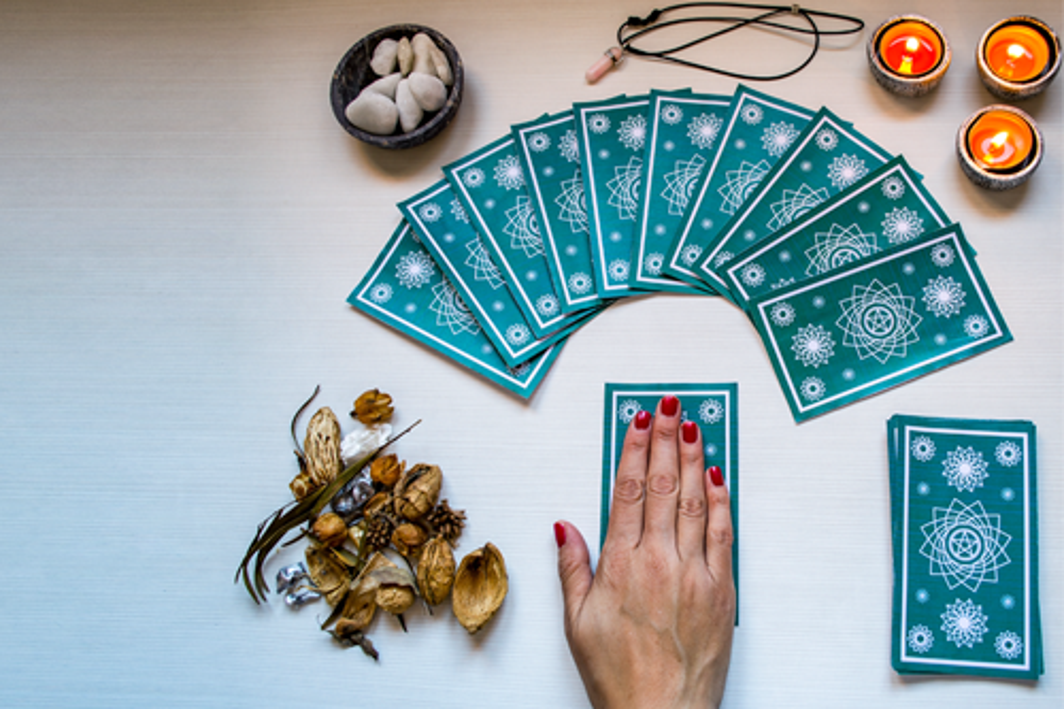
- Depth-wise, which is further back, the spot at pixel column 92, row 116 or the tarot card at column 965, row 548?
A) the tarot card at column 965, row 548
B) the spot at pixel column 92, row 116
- B) the spot at pixel column 92, row 116
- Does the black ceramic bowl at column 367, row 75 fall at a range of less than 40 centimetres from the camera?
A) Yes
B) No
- B) No
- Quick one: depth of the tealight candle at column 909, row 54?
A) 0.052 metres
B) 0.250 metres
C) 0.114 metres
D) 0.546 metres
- D) 0.546 metres
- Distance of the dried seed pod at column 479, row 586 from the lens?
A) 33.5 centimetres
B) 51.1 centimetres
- B) 51.1 centimetres
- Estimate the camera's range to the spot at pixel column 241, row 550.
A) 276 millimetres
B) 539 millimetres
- B) 539 millimetres
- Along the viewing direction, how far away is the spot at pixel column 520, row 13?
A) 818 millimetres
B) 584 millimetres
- B) 584 millimetres
